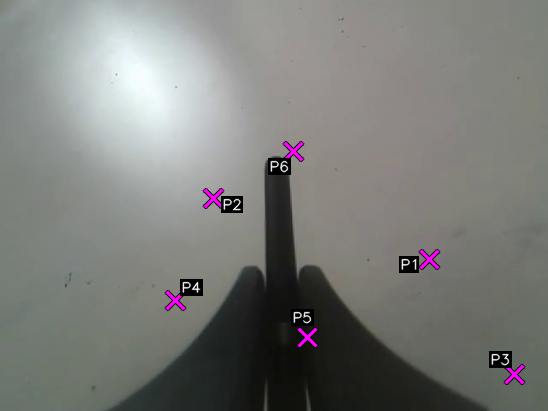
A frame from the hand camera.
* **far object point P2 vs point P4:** point P2
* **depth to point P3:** 14.5 centimeters
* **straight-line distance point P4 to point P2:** 6.3 centimeters
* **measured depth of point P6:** 24.9 centimeters
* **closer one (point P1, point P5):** point P5
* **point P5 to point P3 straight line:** 10.5 centimeters
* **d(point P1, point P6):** 10.2 centimeters
